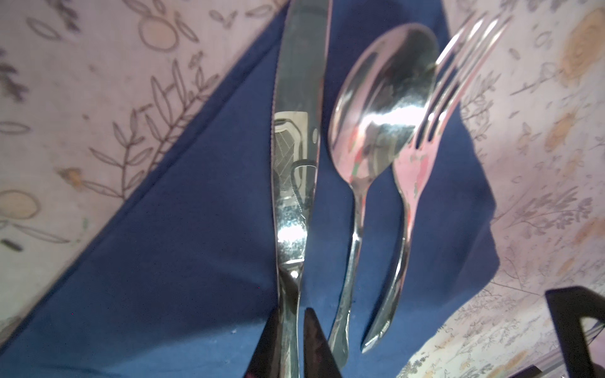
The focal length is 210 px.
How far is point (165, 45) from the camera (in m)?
0.053
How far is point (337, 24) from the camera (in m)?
0.061
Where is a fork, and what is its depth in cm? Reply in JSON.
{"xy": [467, 51], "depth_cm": 8.0}
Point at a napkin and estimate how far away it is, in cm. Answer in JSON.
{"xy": [162, 302], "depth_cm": 7.6}
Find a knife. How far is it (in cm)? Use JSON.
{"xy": [303, 51], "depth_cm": 6.0}
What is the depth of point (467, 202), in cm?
11.0
